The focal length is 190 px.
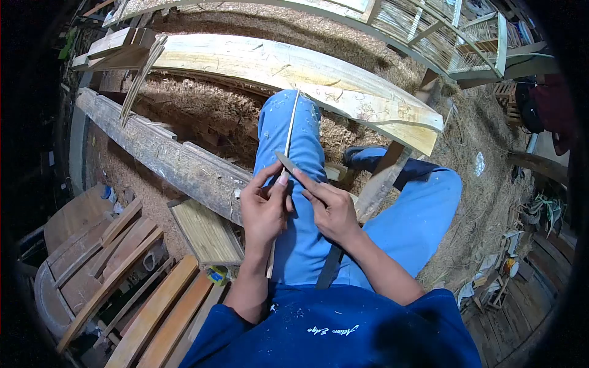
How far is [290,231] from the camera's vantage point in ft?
1.089

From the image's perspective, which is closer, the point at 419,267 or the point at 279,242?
the point at 279,242

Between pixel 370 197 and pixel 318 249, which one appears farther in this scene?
pixel 370 197

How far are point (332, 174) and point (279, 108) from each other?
60.9 centimetres

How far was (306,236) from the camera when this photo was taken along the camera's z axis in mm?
333

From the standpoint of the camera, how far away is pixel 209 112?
0.799 m

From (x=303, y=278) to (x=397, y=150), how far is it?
41.5cm

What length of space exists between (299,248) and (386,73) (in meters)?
0.882

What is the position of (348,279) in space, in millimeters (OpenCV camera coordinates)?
(110, 191, 347)

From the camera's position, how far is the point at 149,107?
41.07 inches

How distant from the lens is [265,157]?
13.18 inches

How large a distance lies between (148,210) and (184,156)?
1.208m

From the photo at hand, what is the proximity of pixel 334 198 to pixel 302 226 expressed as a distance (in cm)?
7.7

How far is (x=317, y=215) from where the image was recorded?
1.048 ft

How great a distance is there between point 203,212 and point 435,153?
127.9 cm

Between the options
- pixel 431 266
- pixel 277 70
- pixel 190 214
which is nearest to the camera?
pixel 277 70

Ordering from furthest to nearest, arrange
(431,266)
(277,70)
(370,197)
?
(431,266) → (370,197) → (277,70)

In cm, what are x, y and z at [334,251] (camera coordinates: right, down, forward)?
(7.7, 12.7, 34.7)

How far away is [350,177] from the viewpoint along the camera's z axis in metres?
0.872

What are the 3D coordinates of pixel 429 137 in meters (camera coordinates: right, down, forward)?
(0.323, -0.119, 0.357)

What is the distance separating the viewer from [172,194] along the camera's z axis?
112.6cm

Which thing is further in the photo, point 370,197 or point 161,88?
point 161,88

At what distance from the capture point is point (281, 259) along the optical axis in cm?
34.4
